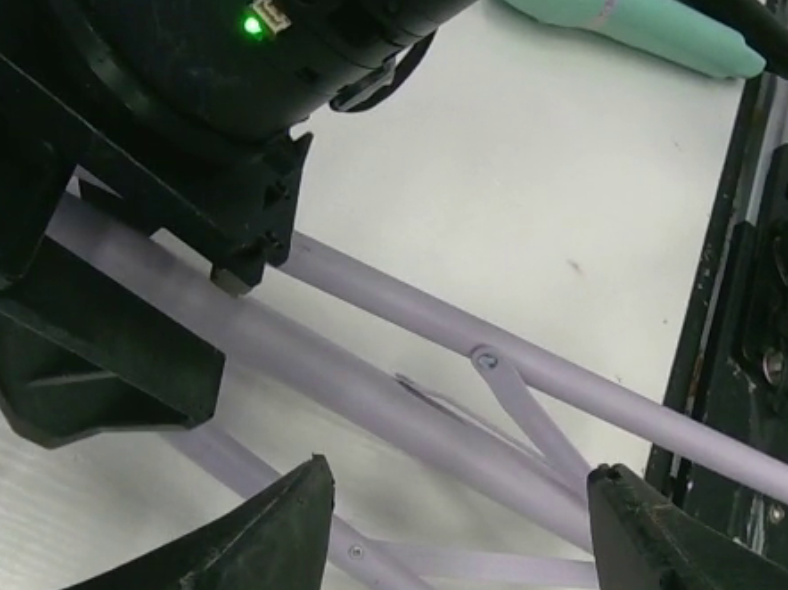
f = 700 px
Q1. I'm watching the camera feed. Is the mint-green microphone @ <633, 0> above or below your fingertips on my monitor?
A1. Above

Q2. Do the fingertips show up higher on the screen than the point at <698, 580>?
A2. Yes

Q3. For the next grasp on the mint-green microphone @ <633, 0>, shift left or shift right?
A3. Right

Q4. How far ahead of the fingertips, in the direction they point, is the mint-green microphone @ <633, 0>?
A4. Roughly 0.364 m

